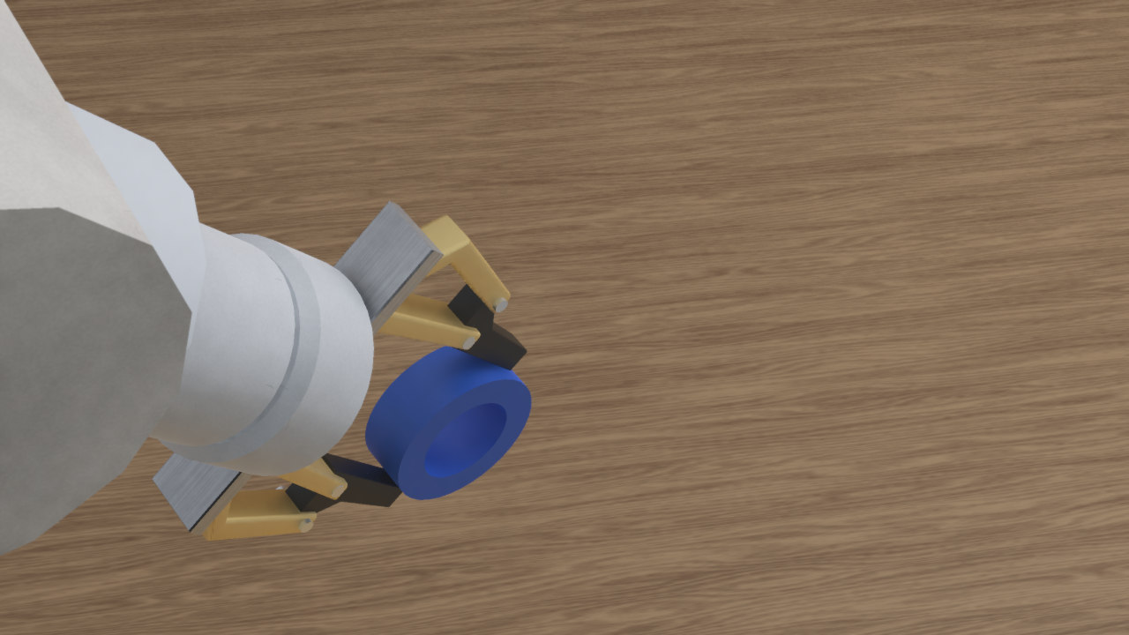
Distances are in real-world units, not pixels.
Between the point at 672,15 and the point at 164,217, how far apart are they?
1855mm

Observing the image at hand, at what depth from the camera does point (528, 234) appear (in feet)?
6.443

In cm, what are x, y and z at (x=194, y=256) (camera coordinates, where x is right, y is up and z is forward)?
(-8.3, 1.4, 39.9)

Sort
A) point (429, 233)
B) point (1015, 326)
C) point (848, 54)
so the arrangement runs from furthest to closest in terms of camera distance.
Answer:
point (848, 54)
point (1015, 326)
point (429, 233)

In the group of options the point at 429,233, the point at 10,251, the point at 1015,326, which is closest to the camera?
the point at 10,251

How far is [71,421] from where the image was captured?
0.355 m

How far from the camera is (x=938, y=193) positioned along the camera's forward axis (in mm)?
2047

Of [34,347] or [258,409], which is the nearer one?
[34,347]

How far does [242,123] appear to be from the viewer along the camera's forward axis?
2035 mm

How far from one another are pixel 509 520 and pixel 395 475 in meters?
1.186

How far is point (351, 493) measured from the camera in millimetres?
554

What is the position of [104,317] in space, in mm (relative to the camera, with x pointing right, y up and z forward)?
(-88, 0, 338)

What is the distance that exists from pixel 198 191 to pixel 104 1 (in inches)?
13.21

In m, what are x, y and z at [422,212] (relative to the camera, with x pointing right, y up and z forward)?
(-0.157, 0.116, 1.972)

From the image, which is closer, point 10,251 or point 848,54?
point 10,251

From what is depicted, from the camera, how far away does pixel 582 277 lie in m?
1.931

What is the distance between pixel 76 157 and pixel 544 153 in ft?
5.628

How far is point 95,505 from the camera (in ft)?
5.612

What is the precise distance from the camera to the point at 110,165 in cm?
38.4

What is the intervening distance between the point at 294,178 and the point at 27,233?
1698 mm

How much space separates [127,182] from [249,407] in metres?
0.082

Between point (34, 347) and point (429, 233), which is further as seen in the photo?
point (429, 233)

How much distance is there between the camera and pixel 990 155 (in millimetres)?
2091
